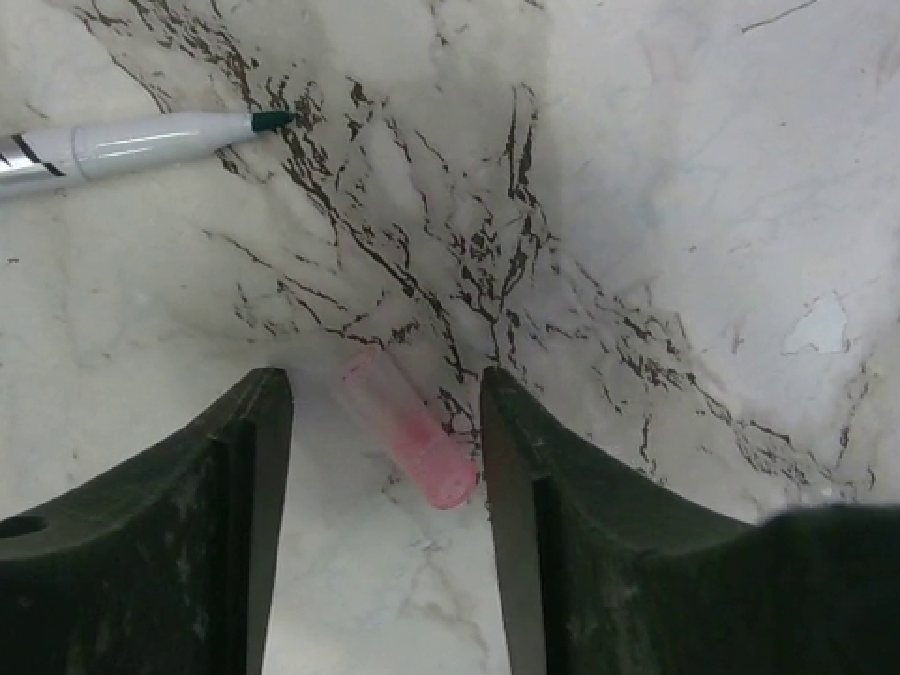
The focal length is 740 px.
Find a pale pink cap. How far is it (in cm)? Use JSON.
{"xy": [374, 387], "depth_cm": 15.5}
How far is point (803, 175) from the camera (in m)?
0.143
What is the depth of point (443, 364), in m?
0.155
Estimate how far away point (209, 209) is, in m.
0.136
